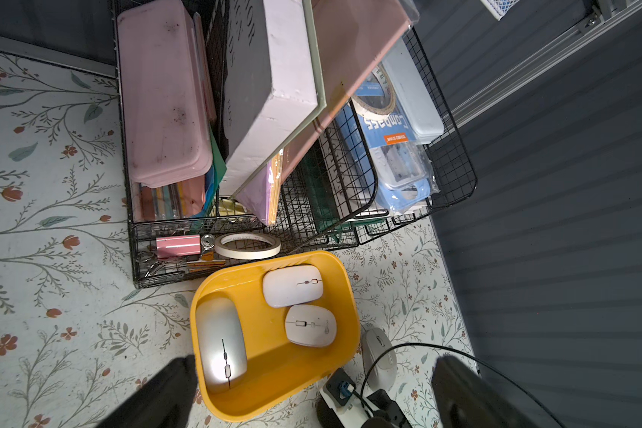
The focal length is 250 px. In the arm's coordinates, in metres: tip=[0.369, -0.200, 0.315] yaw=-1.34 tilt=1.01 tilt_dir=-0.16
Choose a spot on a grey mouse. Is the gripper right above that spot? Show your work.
Grey mouse: pixel (222, 347)
Going straight down, the gripper lands at: (195, 356)
Gap right in the image: about 0.032 m
Gap up in the image: about 0.010 m
Image right, in the arm's axes = (cos(yaw), sin(yaw)) = (cos(-1.34), sin(-1.34)) = (0.229, -0.973)
Image up, in the arm's axes = (-sin(yaw), cos(yaw)) = (0.973, 0.229)
Move = gap right * image right + gap up * image up = 0.032 * (0.229, -0.973) + 0.010 * (0.973, 0.229) = (0.017, -0.029) m
Target = tip + move = (0.369, -0.200) + (0.017, -0.029) = (0.386, -0.229) m
Distance to move = sqrt(0.017^2 + (-0.029)^2) = 0.034 m
Lined up (within 0.02 m)? 0.034 >= 0.02, so no
